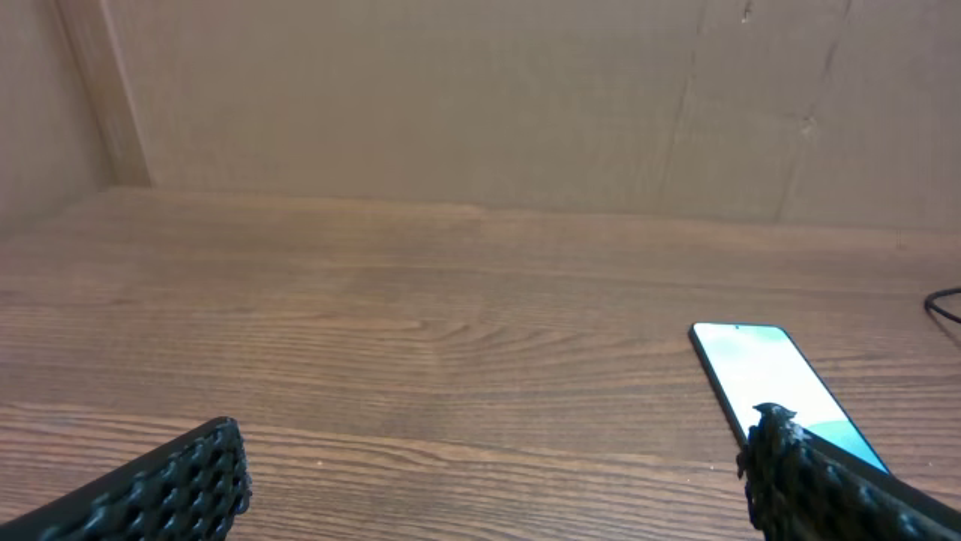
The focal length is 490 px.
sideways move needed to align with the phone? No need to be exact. 20 centimetres right.
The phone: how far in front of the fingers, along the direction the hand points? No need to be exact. 22 centimetres.
